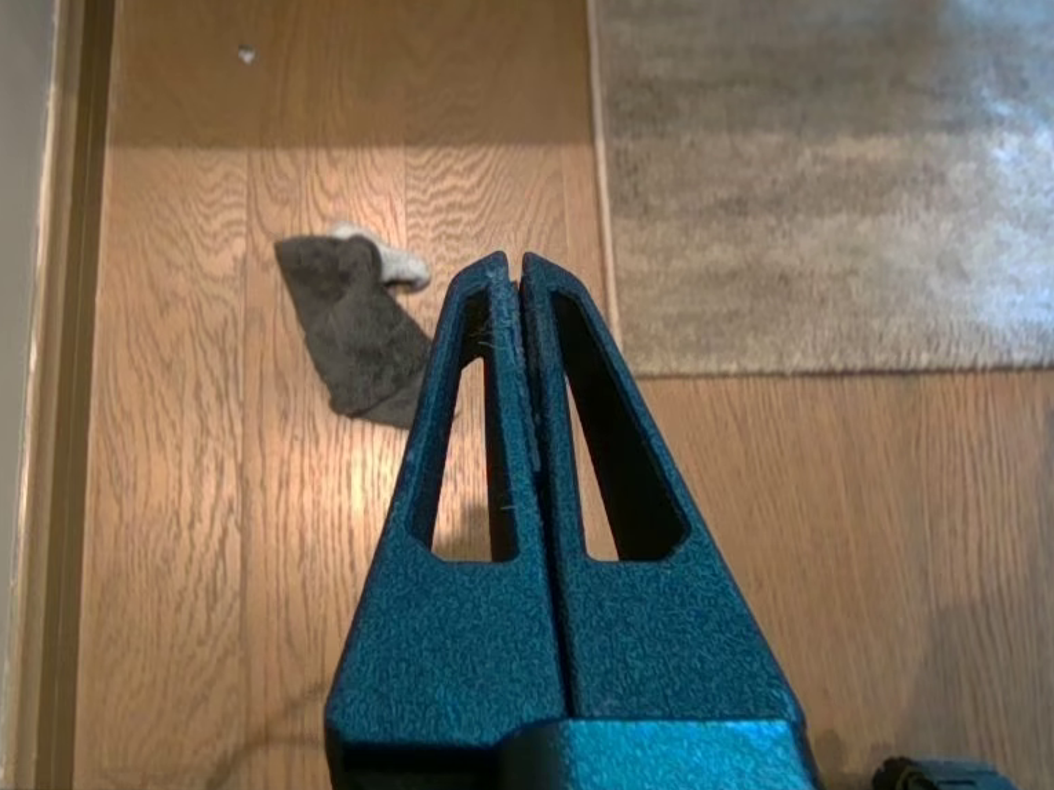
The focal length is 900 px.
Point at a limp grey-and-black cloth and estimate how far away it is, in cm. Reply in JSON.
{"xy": [365, 342], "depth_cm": 63.6}
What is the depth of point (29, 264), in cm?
61.9
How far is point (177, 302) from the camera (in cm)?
70.2
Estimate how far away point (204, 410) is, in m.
0.69
